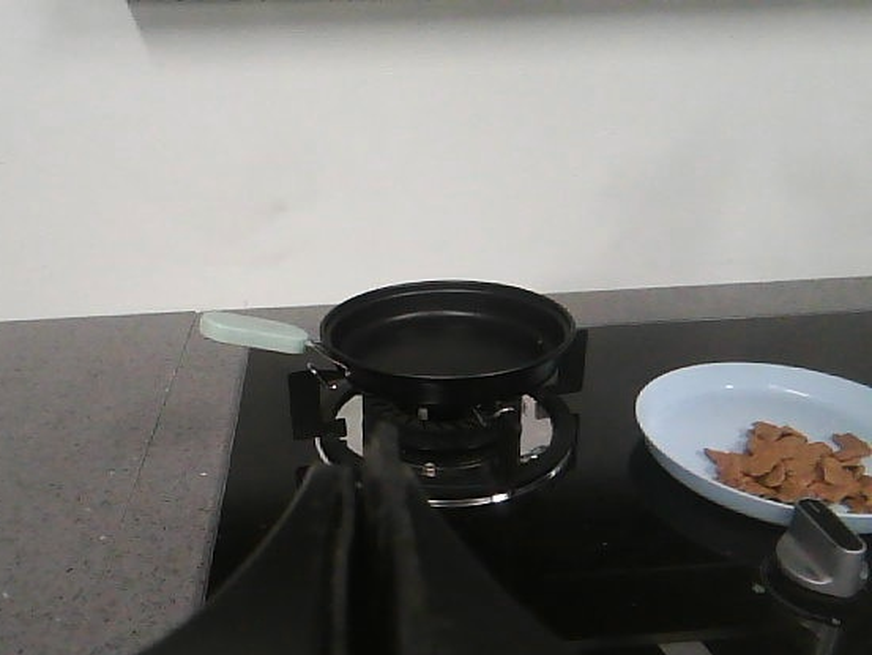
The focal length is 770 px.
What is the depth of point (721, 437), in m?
0.513
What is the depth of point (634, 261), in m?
0.794
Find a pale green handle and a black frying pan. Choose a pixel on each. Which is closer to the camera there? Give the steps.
Pale green handle: pixel (238, 330), depth ≈ 43.8 cm
Black frying pan: pixel (424, 343), depth ≈ 54.6 cm
Comparison: 43.8 < 54.6
Answer: pale green handle
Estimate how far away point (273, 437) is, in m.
0.548
